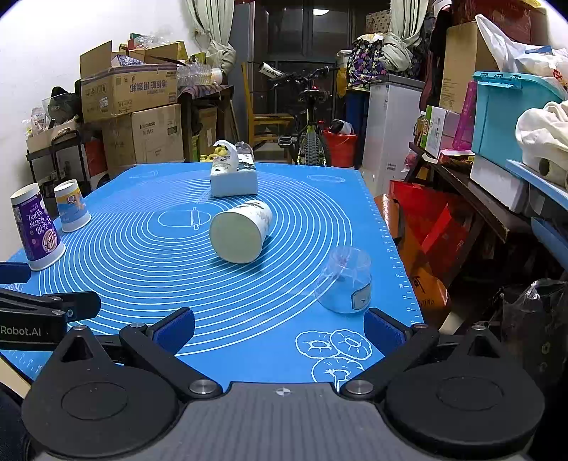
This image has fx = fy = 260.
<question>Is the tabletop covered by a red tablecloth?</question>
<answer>No, the surface of the table is blue with white line patterns.</answer>
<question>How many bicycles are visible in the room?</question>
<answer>One bicycle</answer>
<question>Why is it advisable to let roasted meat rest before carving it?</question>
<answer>Resting allows the juices to redistribute, so the meat remains moist when it is carved.</answer>
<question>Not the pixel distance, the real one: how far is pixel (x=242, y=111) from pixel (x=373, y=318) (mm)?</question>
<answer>around 2522 millimetres</answer>
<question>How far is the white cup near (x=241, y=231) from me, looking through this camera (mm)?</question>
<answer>around 312 millimetres</answer>
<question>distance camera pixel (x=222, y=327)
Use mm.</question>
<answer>around 250 millimetres</answer>
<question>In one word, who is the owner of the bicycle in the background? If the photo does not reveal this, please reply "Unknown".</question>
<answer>Unknown</answer>
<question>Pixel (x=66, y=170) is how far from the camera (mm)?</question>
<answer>around 1066 millimetres</answer>
